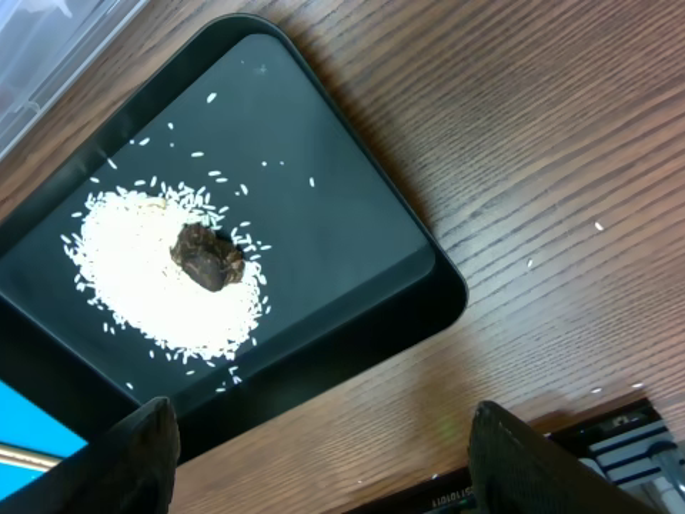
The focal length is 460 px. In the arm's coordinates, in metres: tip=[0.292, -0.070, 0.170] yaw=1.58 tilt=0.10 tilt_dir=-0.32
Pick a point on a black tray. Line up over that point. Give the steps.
Black tray: at (340, 170)
Where the gripper would land: (334, 155)
Error right in the image ≈ 0.004 m
Error up in the image ≈ -0.008 m
Image right, in the arm's axes = (cos(yaw), sin(yaw)) = (cos(1.58), sin(1.58)) = (-0.009, 1.000)
Image up, in the arm's axes = (-sin(yaw), cos(yaw)) = (-1.000, -0.009)
Move = error right × image right + error up × image up = 0.004 × (-0.009, 1.000) + (-0.008) × (-1.000, -0.009) = (0.008, 0.004) m
Goal = tip + move = (0.292, -0.070) + (0.008, 0.004) = (0.300, -0.066) m
Length of the move = √(0.008² + 0.004²) = 0.009 m
Lined up before moving (within 0.02 m)? 0.009 < 0.02, so yes
